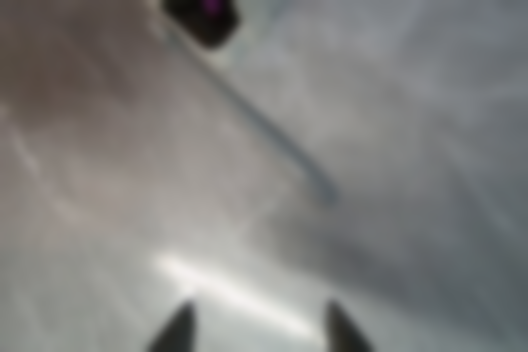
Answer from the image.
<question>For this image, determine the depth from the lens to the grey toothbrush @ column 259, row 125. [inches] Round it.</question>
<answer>7</answer>
